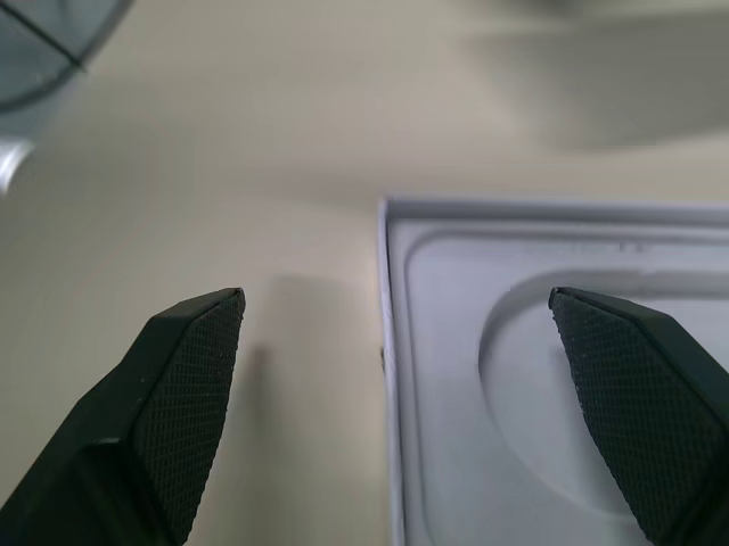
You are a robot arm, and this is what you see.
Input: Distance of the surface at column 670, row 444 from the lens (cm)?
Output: 6.3 centimeters
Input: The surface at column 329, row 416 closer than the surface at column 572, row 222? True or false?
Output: true
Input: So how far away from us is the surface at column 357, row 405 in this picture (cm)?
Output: 10.0 centimeters
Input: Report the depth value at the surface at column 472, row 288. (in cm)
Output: 11.8 centimeters
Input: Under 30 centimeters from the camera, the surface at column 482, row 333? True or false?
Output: true
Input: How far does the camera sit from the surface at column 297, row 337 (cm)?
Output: 10.9 centimeters
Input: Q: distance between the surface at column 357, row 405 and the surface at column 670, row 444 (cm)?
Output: 5.8 centimeters
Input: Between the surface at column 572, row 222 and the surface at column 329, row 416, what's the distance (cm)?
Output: 8.9 centimeters
